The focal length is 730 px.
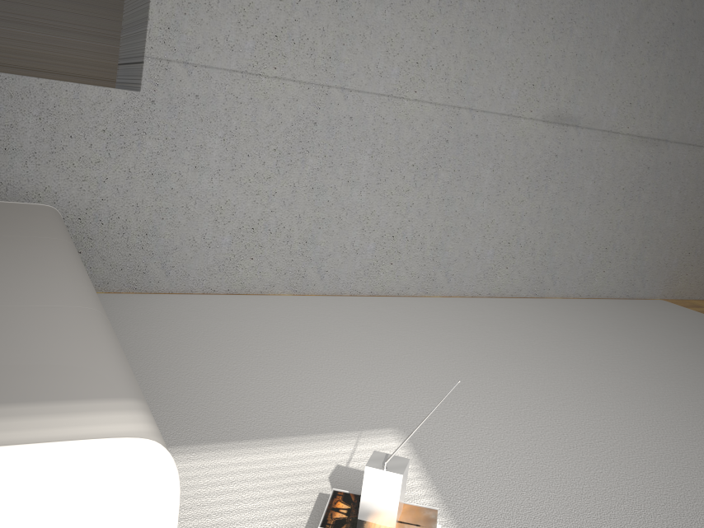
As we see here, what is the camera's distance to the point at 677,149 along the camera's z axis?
524 centimetres

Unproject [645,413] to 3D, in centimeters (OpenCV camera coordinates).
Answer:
(119, 60, 299)

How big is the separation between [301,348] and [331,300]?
937 millimetres

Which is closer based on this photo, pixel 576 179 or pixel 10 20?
pixel 576 179

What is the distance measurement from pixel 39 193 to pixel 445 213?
2.28 m

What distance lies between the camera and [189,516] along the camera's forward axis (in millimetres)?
1858

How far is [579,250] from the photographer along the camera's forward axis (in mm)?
5033

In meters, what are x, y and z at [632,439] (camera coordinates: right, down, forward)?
(1.03, 0.64, 2.69)

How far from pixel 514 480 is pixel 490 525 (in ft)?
0.98

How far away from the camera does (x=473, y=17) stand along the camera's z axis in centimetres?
426

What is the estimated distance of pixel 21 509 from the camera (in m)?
1.00

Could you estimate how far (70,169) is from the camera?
138 inches

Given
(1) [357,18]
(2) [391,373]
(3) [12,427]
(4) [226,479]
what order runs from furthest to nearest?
(1) [357,18]
(2) [391,373]
(4) [226,479]
(3) [12,427]

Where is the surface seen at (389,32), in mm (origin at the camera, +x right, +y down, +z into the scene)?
(212, -1318, 4048)

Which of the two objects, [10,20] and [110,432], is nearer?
[110,432]

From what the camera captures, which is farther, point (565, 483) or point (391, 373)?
point (391, 373)

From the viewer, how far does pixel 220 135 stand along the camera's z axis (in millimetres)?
3777

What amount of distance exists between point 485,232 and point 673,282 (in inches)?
72.8

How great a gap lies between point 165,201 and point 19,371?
101 inches

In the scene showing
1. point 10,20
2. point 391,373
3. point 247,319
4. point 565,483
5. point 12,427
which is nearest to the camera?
point 12,427

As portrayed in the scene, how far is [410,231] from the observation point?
441 centimetres

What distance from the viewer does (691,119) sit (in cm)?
524

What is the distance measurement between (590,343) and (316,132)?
1.89m
